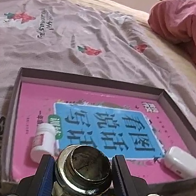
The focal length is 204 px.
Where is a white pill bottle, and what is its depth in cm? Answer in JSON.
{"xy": [42, 140], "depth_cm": 22.7}
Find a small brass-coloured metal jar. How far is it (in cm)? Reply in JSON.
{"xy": [81, 182], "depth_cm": 10.7}
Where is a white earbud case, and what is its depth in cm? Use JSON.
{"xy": [180, 162], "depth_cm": 26.6}
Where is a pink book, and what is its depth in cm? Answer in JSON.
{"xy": [98, 119], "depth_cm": 32.9}
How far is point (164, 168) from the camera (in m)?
0.28
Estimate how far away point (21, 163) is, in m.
0.22
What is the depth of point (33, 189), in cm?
8.7
